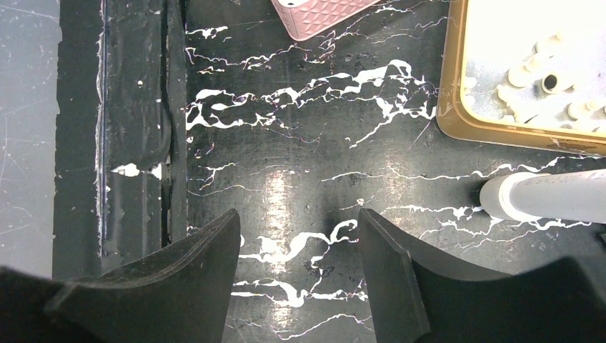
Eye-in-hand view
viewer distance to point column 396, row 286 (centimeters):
9.0
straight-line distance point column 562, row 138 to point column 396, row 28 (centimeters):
15.9
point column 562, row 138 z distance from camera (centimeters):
21.1
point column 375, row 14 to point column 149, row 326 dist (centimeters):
30.2
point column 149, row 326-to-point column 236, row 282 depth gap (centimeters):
22.0
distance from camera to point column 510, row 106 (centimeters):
25.2
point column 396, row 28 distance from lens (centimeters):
28.0
